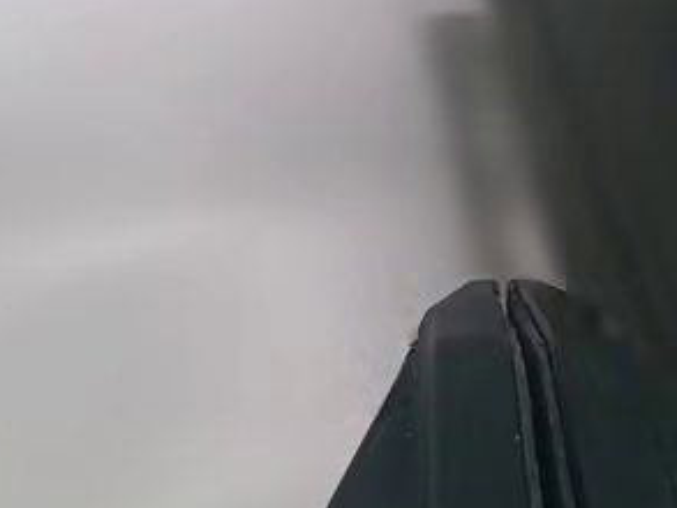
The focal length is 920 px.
From where the picture was taken, the point at column 562, row 412 is about 6.9 centimetres away.
From where the picture was taken, the point at column 463, row 123 is about 22.4 centimetres away.
From where the picture was taken, the point at column 634, row 430 is about 6.8 centimetres away.
From where the picture was taken, the point at column 490, row 449 is about 6.7 centimetres away.
From where the picture was taken, the point at column 479, row 365 is about 7.4 centimetres away.
